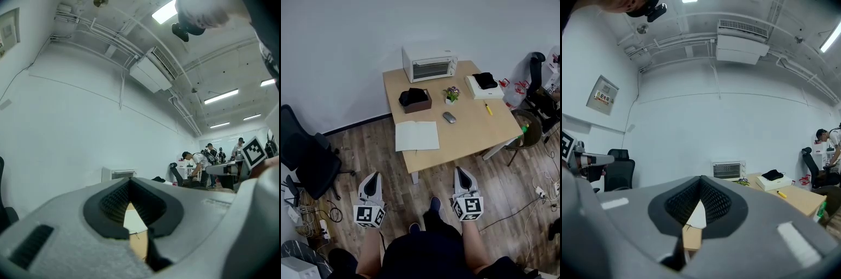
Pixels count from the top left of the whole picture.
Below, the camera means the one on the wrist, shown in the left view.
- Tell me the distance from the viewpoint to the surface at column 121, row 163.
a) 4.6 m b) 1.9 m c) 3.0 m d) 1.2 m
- d) 1.2 m
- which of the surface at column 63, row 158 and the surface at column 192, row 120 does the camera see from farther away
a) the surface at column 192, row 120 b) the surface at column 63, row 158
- a) the surface at column 192, row 120
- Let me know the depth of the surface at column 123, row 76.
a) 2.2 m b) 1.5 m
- b) 1.5 m
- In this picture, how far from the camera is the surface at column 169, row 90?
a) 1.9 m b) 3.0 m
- a) 1.9 m
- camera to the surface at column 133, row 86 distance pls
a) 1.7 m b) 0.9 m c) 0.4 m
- a) 1.7 m
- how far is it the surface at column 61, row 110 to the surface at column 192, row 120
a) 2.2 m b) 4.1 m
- b) 4.1 m
